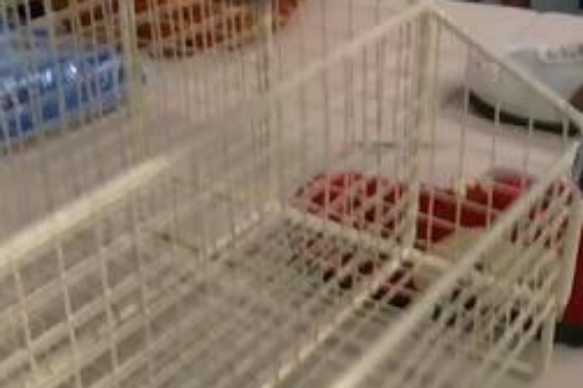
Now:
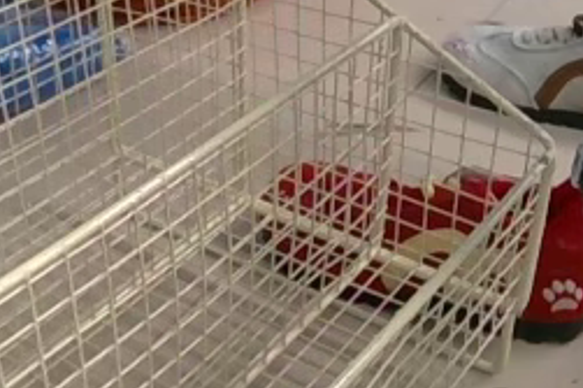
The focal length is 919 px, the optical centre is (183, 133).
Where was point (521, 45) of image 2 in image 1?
[547, 60]
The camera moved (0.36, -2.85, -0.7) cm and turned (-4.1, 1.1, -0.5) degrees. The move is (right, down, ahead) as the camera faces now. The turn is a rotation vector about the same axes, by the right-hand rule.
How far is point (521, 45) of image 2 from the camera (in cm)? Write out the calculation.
Match in image 1: (547, 60)
Lens distortion: small
Without the rotation = (547, 60) rotated by (4.1, -1.1, 0.5) degrees = (531, -3)
Shift in y = -3 − 45 = -48 px
Pixels from centre = -3 − 133 = -136 px
Depth = (focal length × move down − pixels from centre × move ahead) / shift = (919 × (-2.85) − (-136) × (-0.7)) / (-48) = (-2619.15 − 95.2) / (-48) = -2714.35 / (-48) = 56.5 cm
